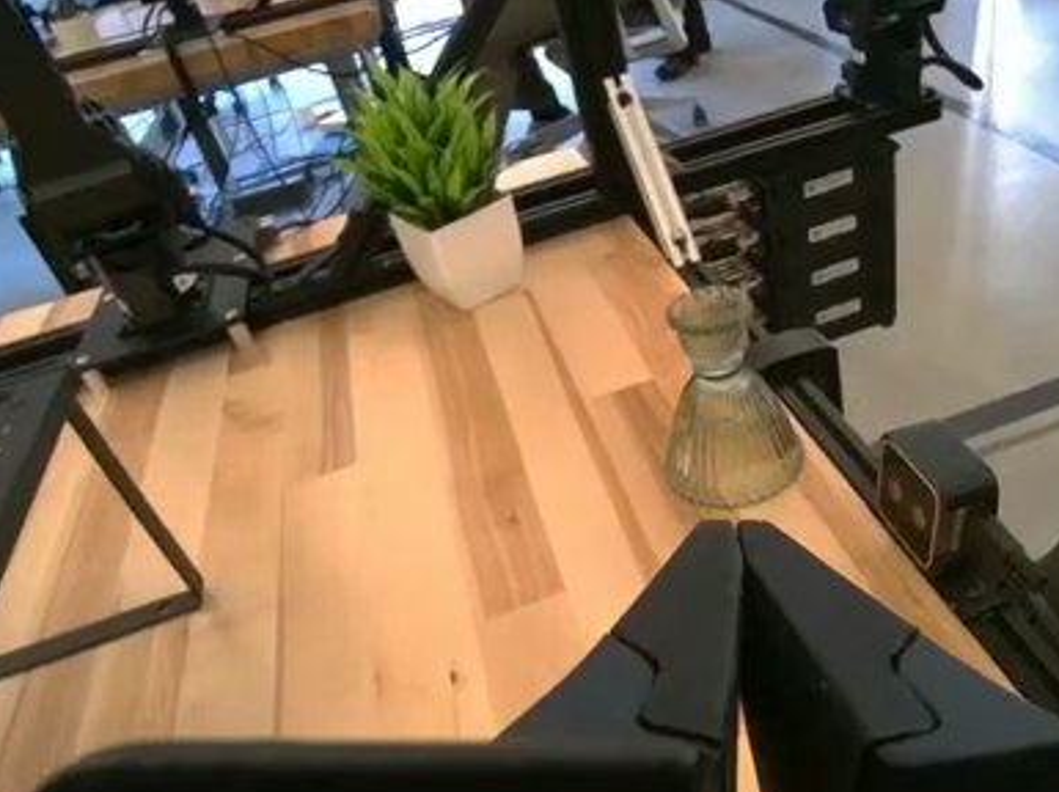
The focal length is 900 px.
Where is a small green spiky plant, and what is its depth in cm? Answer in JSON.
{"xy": [422, 160], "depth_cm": 63.4}
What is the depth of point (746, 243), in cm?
87.3
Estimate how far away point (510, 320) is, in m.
0.690
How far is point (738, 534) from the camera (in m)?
0.102
